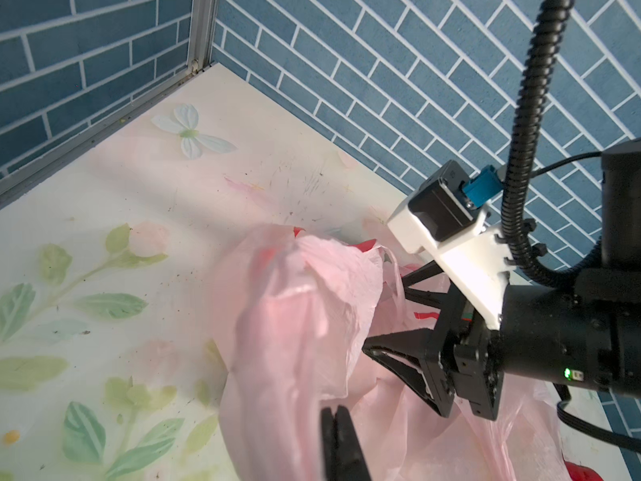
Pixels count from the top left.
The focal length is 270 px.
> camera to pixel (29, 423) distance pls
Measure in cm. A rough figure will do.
21 cm
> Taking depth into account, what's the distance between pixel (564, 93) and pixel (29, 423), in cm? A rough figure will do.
83 cm
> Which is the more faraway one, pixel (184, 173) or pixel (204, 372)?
pixel (184, 173)
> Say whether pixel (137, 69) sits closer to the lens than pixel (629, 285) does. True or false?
false
